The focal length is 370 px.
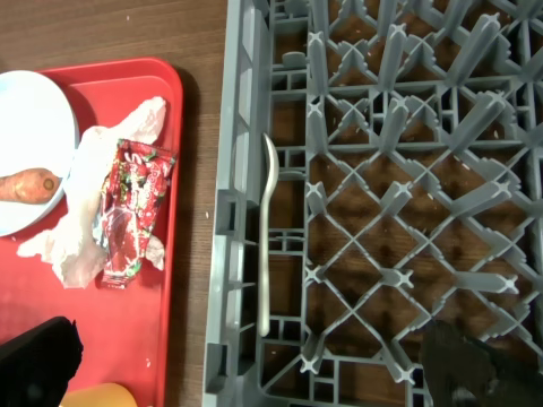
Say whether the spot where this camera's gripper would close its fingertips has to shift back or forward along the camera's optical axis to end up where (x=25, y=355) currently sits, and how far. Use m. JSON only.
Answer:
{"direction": "back", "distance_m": 0.024}

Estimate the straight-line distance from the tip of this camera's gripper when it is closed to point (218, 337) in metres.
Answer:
0.13

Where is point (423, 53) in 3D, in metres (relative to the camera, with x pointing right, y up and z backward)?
(0.121, 0.119, -0.299)

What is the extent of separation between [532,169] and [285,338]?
0.733 ft

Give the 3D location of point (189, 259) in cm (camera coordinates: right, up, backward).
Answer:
(-7.6, -5.2, -33.4)

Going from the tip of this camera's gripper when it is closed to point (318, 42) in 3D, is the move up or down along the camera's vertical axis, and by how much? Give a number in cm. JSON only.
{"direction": "up", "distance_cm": 14.1}

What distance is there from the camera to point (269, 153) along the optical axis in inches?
11.13

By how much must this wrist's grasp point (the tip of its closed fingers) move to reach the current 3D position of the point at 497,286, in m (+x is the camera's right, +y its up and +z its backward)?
(0.129, -0.011, -0.112)

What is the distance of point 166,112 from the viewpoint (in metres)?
0.36

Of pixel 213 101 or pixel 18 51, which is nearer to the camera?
pixel 213 101

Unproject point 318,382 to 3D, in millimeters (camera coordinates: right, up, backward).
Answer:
(36, -137, -282)

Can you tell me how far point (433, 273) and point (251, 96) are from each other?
0.19 m

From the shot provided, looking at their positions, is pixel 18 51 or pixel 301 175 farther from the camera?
pixel 18 51

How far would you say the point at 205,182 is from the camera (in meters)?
0.34

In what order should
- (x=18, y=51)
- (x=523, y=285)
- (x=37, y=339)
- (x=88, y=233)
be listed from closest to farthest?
(x=37, y=339)
(x=523, y=285)
(x=88, y=233)
(x=18, y=51)

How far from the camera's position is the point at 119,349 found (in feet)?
1.09

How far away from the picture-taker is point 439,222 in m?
0.29

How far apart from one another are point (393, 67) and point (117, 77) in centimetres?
27.7

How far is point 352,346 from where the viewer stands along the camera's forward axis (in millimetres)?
288

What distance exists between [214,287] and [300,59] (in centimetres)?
20.9

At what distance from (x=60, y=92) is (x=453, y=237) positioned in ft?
1.28

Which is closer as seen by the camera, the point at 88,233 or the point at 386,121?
the point at 386,121

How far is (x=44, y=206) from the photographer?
35.3cm

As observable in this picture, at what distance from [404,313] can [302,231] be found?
10.0 cm

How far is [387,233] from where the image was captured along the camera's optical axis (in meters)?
0.30

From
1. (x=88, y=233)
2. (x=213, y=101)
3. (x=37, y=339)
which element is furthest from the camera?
(x=213, y=101)

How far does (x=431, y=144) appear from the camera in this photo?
0.30 m
